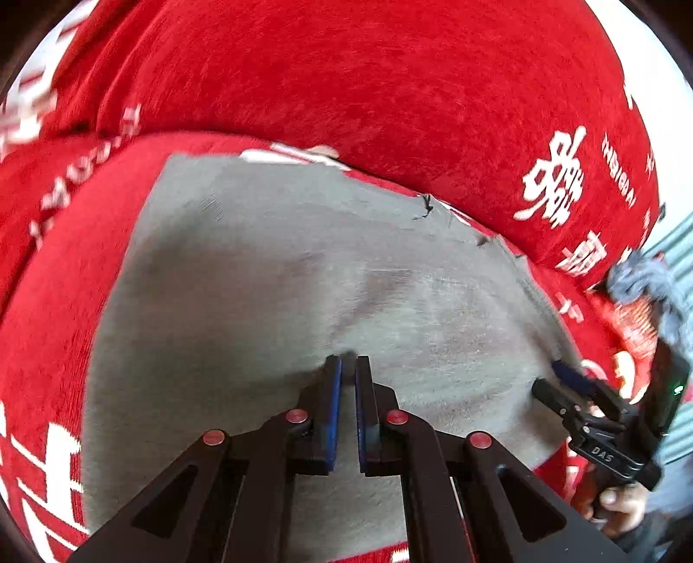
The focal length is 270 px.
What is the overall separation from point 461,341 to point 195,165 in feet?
0.83

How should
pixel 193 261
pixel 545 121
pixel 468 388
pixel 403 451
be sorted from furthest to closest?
1. pixel 545 121
2. pixel 468 388
3. pixel 193 261
4. pixel 403 451

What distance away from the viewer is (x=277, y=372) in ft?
0.41

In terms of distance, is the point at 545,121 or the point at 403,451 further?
the point at 545,121

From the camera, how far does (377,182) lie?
303 millimetres

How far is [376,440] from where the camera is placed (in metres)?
0.08

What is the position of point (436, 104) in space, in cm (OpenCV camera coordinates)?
(9.6, -21.2, 22.9)

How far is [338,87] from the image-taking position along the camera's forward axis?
208 mm

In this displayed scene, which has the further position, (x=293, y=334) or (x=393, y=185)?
(x=393, y=185)

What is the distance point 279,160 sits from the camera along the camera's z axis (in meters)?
0.26

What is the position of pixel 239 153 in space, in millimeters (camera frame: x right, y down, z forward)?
(-119, -153, 242)

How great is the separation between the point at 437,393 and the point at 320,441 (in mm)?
104

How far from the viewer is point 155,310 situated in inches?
4.52

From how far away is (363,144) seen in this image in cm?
27.3

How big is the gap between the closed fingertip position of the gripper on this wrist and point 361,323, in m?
0.03

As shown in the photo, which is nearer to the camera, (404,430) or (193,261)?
(404,430)

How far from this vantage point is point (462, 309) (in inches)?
8.19

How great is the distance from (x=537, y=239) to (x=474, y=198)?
0.21 metres

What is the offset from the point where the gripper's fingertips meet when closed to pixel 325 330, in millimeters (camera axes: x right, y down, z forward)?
(-13, -16, 14)

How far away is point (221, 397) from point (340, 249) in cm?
12.5

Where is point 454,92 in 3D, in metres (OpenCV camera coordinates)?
(0.117, -0.228, 0.218)

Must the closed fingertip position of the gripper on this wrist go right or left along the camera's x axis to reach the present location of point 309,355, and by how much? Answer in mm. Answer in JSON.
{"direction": "left", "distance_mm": 21}

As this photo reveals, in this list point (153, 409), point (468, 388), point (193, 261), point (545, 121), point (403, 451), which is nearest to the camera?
point (403, 451)

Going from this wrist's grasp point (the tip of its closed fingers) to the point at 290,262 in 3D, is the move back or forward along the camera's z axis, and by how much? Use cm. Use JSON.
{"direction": "forward", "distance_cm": 3.1}

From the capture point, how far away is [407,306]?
0.18 metres

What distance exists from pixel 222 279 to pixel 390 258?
125 millimetres

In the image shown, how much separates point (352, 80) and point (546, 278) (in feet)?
1.88
